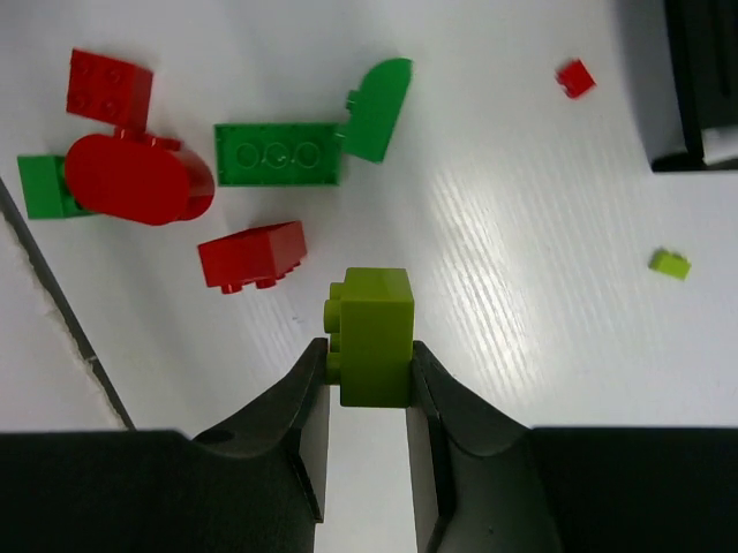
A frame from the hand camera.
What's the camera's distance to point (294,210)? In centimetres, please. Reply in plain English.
It's roughly 24.8 centimetres from the lens.
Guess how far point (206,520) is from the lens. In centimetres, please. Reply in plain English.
Around 4.3 centimetres.
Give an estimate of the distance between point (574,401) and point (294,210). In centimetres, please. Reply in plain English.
They're about 19.4 centimetres apart.
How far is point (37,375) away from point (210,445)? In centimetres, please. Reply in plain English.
It's about 27.8 centimetres.
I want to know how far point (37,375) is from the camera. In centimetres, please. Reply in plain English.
About 27.6 centimetres from the camera.
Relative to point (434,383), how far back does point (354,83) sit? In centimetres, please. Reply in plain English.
Point (354,83) sits 13.0 centimetres further back.
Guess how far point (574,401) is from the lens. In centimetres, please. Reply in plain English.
Maybe 26.3 centimetres.
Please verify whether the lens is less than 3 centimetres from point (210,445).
no
